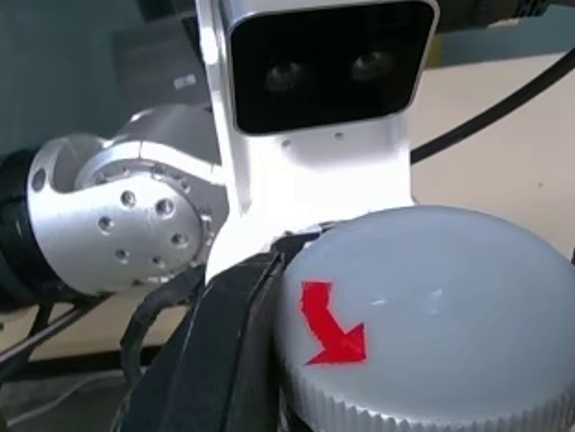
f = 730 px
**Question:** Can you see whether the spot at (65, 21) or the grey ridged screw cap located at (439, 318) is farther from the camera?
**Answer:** spot at (65, 21)

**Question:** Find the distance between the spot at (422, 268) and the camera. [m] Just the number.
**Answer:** 0.116

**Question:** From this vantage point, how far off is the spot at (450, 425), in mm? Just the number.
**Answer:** 95

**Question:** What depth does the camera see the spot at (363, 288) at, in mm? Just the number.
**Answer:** 114

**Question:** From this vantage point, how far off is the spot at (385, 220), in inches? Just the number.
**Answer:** 5.0

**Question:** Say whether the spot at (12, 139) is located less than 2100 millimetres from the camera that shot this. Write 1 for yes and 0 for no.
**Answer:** 1

